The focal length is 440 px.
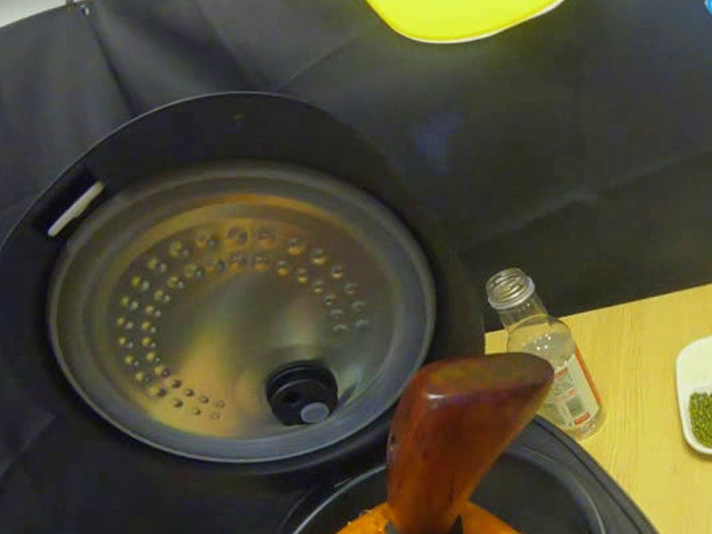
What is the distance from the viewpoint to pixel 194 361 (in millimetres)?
196

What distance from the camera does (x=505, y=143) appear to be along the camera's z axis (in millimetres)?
513

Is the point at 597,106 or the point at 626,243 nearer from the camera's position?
the point at 597,106

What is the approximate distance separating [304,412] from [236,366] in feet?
0.15

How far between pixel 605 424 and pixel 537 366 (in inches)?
14.26

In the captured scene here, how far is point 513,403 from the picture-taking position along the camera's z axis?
78 mm

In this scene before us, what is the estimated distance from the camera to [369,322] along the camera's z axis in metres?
0.19

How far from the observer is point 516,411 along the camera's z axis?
3.08 inches

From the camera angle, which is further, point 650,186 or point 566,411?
point 650,186

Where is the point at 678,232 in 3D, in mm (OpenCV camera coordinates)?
(418, -68, 447)

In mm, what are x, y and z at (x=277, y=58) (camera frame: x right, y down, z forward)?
(-140, -384, 610)

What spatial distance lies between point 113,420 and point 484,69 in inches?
22.00

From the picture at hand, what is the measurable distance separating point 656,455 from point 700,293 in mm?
285

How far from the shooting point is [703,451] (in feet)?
0.74

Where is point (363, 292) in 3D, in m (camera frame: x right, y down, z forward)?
(0.003, 0.012, 0.186)

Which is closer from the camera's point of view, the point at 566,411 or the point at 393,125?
the point at 566,411

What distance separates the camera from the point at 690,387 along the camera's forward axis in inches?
11.76

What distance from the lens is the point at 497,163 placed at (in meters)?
0.53

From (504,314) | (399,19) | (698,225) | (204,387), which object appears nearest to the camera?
(204,387)

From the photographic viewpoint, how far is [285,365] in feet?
0.69

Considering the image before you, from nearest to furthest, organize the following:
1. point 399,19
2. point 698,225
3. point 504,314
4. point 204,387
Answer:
1. point 204,387
2. point 504,314
3. point 698,225
4. point 399,19

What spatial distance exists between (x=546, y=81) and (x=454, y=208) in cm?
24.0

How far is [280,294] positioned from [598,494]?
6.95 inches
